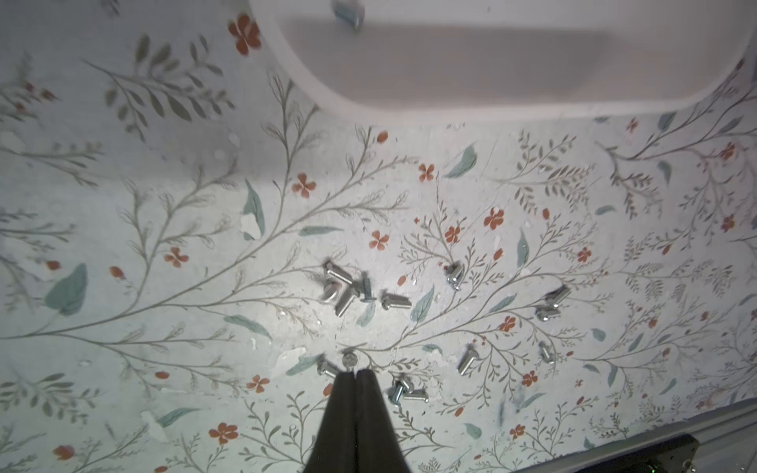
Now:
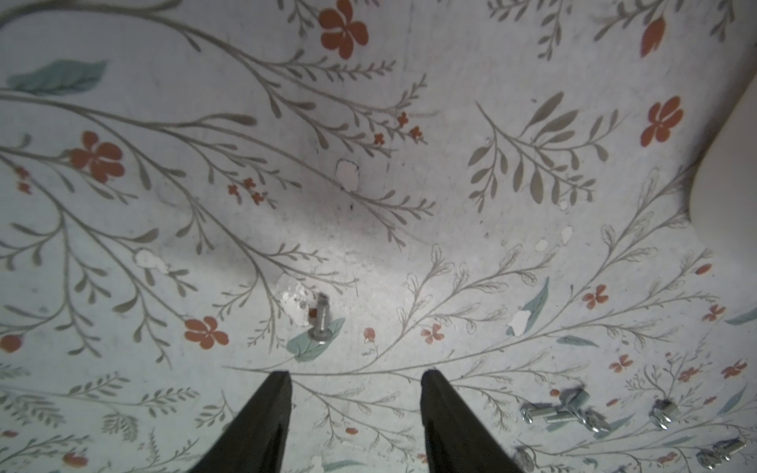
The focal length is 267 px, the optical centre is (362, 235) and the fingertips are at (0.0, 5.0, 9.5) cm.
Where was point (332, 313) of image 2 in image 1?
[70, 261]
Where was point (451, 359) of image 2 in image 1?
[211, 277]
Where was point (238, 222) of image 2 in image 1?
out of view
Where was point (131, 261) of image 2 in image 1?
out of view
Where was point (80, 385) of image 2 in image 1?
out of view
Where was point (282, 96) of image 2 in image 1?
out of view
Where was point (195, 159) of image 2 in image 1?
out of view
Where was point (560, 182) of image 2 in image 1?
[196, 100]
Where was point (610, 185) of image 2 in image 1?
[241, 91]
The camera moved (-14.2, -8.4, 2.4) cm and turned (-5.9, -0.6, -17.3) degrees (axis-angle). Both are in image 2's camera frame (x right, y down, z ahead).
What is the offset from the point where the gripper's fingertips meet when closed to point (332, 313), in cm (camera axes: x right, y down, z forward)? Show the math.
In image 1: (70, 261)
Lens distortion: small
Corrected for the turn = (70, 261) rotated by (5.9, 0.6, 17.3) degrees = (82, 146)
Parallax in x = 82 − 332 = -250 px
Pixels from centre = 82 − 362 = -280 px
Depth = (focal length × move right − pixels from centre × move ahead) / parallax = (267 × (-14.2) − (-280) × 2.4) / (-250) = (-3791.4 − (-672)) / (-250) = -3119.4 / (-250) = 12.5 cm
Right of the camera ≈ -1.4 cm
Down from the camera ≈ 3.4 cm
From the fingertips = (right, down, depth) − fingertips = (-1.4, 3.4, 12.5) − (0.0, 5.0, 9.5) = (-1.4, -1.6, 3.0) cm
Between the fingers? no
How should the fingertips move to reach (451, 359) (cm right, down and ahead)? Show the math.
In image 1: (211, 277)
Lens distortion: small
Corrected for the turn = (211, 277) rotated by (5.9, 0.6, 17.3) degrees = (213, 204)
Parallax in x = 213 − 451 = -238 px
Pixels from centre = 213 − 362 = -149 px
Depth = (focal length × move right − pixels from centre × move ahead) / parallax = (267 × (-14.2) − (-149) × 2.4) / (-238) = (-3791.4 − (-357.6)) / (-238) = -3433.8 / (-238) = 14.4 cm
Right of the camera ≈ 4.9 cm
Down from the camera ≈ 6.3 cm
From the fingertips = (right, down, depth) − fingertips = (4.9, 6.3, 14.4) − (0.0, 5.0, 9.5) = (4.9, 1.3, 4.9) cm
Between the fingers? no
